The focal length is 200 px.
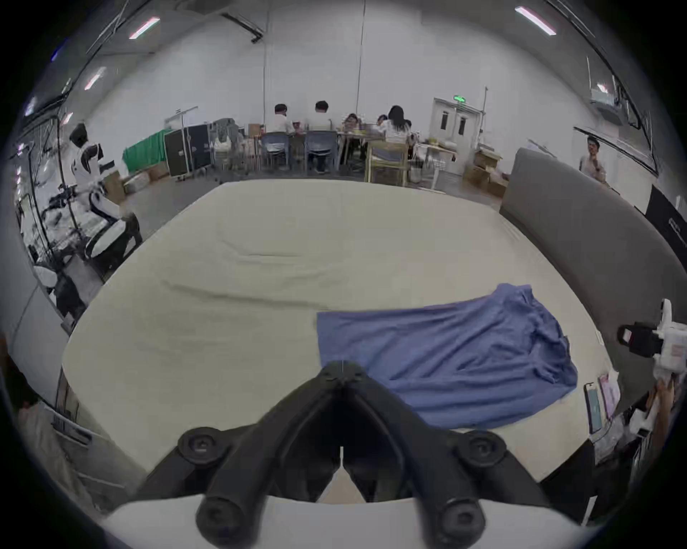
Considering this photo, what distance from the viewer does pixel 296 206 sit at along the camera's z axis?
903mm

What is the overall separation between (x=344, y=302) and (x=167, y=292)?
511 millimetres

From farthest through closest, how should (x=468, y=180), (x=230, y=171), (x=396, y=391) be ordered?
(x=468, y=180) → (x=230, y=171) → (x=396, y=391)

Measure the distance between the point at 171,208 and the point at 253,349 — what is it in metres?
3.34

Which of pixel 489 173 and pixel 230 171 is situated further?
pixel 489 173

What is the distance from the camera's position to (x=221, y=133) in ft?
7.87

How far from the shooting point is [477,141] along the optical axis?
14.706ft

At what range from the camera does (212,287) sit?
475mm

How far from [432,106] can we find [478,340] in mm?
6588

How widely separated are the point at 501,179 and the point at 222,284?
635.9 centimetres

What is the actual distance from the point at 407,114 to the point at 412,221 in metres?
5.69

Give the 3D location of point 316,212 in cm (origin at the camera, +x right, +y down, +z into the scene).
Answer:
(-11.9, -27.6, 85.7)

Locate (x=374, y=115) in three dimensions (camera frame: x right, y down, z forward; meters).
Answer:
(0.844, -4.422, 4.437)

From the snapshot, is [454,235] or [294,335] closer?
[294,335]

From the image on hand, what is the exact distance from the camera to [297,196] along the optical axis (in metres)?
1.01

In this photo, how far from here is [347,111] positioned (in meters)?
4.41

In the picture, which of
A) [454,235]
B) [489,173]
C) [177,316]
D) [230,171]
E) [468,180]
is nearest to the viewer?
[177,316]

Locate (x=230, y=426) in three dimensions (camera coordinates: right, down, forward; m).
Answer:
(-0.189, 0.252, 0.243)

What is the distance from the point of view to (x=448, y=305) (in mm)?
484

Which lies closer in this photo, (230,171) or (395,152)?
(395,152)

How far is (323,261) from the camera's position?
595mm

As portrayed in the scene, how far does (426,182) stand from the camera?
11.809ft

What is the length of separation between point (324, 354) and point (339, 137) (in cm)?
369.1
